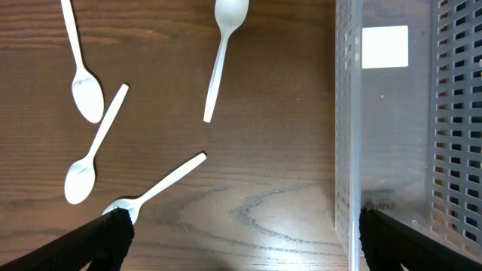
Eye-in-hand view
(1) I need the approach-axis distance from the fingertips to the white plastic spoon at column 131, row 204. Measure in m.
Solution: About 0.164m.
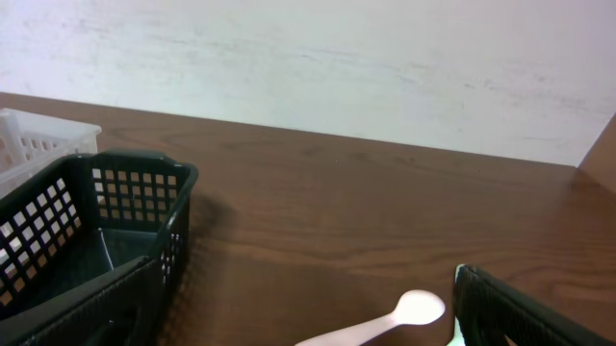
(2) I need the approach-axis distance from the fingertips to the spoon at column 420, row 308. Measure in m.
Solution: About 0.143m.
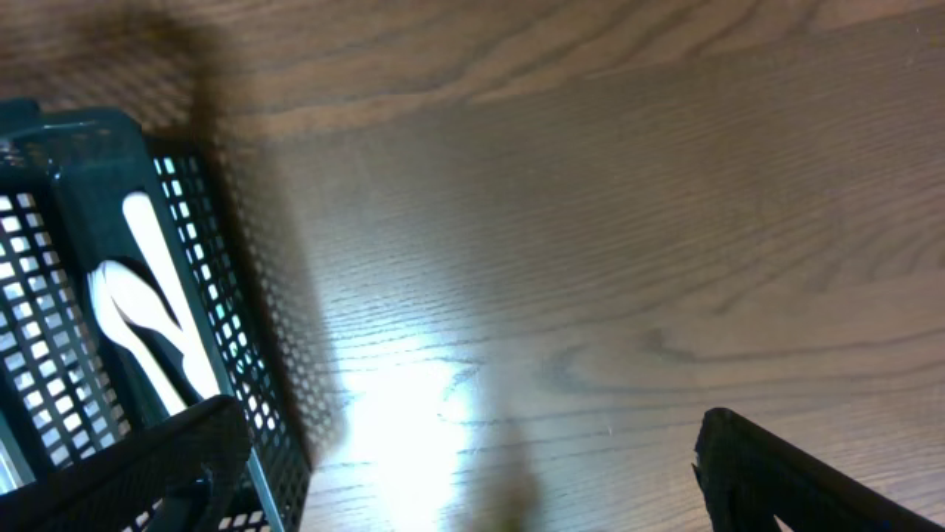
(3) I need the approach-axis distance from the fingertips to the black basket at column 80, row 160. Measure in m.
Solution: About 0.222m.
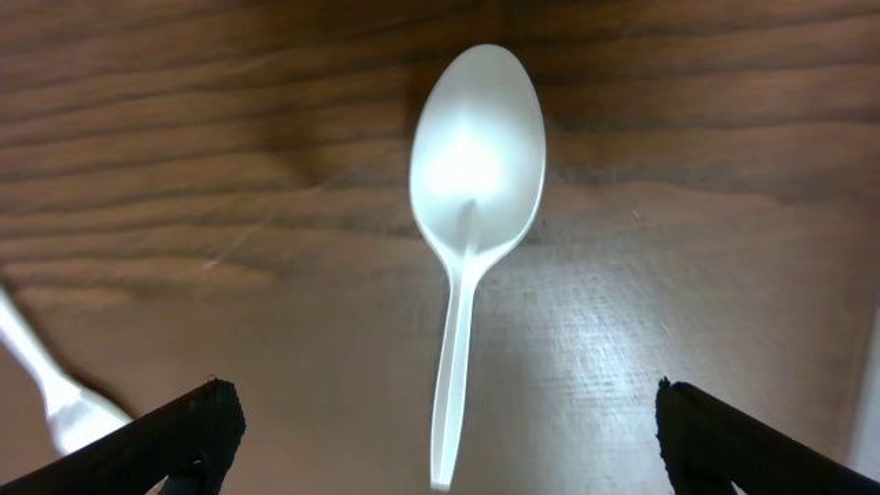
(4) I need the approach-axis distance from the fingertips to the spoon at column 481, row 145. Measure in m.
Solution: About 0.053m.
